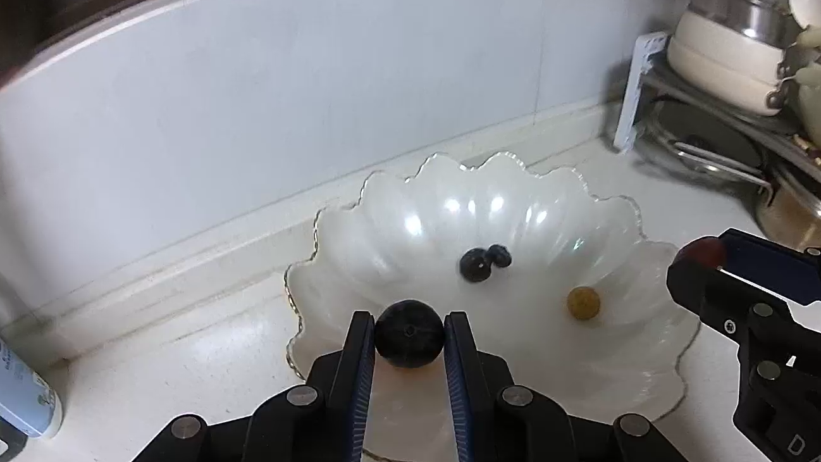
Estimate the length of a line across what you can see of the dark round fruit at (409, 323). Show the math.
True size ≈ 2.2 cm
Opposite edges: (409, 299), (409, 368)
Apparent size = 368 − 299 = 69 px
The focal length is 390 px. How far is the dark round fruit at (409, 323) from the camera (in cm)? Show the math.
Depth = focal length × true size ÷ apparent size = 390 × 2.2 ÷ 69 = 12.4 cm
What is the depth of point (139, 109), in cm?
21.4
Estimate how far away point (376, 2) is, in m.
0.26
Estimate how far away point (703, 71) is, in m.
0.32
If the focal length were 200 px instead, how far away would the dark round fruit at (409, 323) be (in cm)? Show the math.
Depth = focal length × true size ÷ apparent size = 200 × 2.2 ÷ 69 = 6.4 cm
